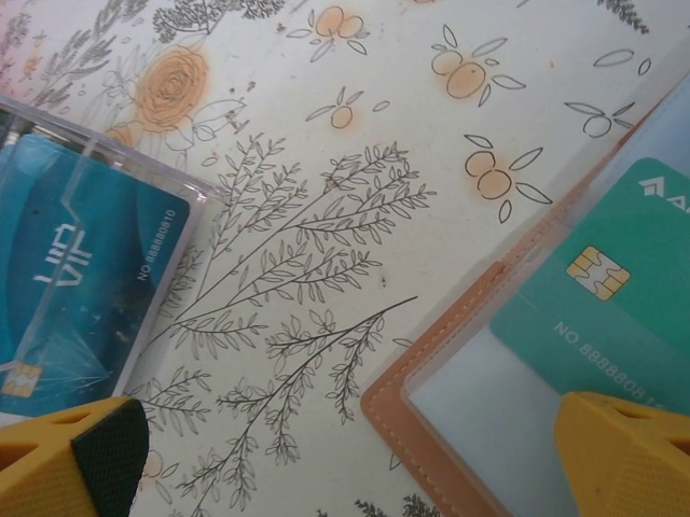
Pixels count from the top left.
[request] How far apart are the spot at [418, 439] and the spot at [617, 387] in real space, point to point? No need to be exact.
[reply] 52 millimeters.
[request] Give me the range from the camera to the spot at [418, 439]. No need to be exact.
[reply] 119 millimeters.
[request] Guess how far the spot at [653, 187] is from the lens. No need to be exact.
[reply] 99 millimeters.
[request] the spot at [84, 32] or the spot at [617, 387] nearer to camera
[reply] The spot at [617, 387].
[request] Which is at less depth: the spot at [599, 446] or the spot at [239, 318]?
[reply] The spot at [599, 446].
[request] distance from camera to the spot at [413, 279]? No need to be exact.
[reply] 130 millimeters.
